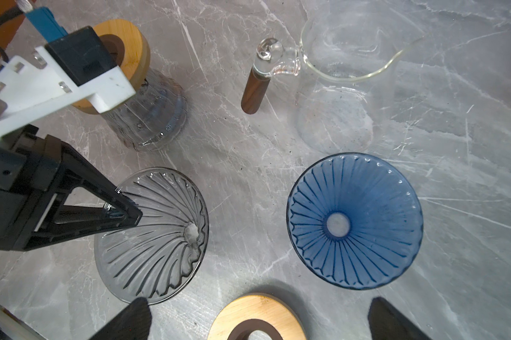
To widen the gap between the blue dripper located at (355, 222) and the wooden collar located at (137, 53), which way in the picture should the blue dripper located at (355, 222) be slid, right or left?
Right.
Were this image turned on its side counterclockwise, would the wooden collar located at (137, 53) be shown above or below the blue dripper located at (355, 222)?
Below.
